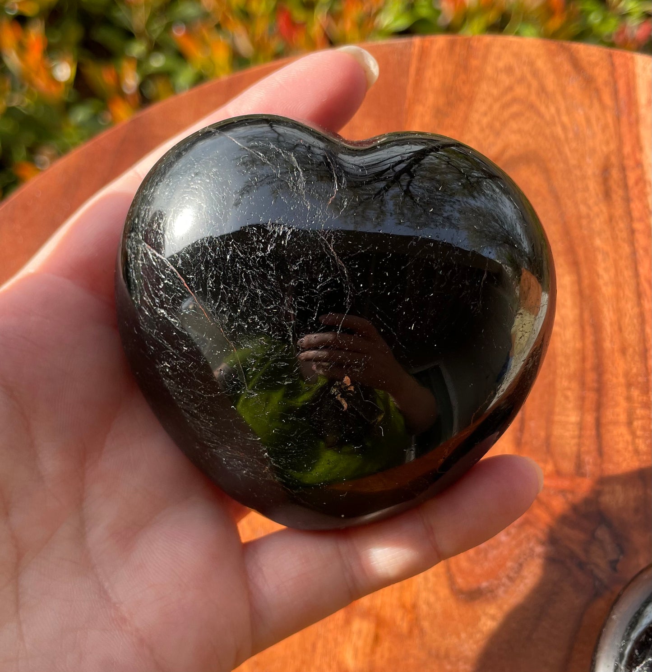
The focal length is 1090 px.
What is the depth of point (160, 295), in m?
0.213
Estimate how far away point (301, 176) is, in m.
0.211
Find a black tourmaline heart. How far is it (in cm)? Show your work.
Position in the image: (331, 315)
Opposite edges: (119, 271), (539, 355)
Size in the image = √((539 - 119)² + (355 - 271)²) = 428 px
Actual size ≈ 8.3 cm
Distance = focal length · actual size / size in the image = 1090 · 8.3 / 428 = 21.1 cm
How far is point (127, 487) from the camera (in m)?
0.238
